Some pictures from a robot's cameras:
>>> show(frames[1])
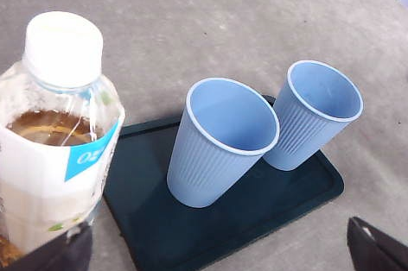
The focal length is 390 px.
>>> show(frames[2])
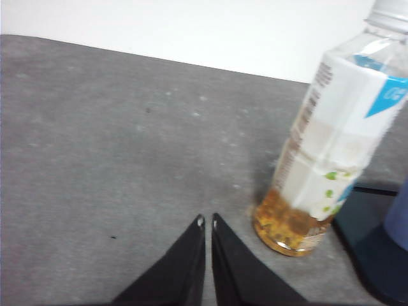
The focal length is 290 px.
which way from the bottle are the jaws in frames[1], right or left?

Right

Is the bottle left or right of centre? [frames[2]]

Right

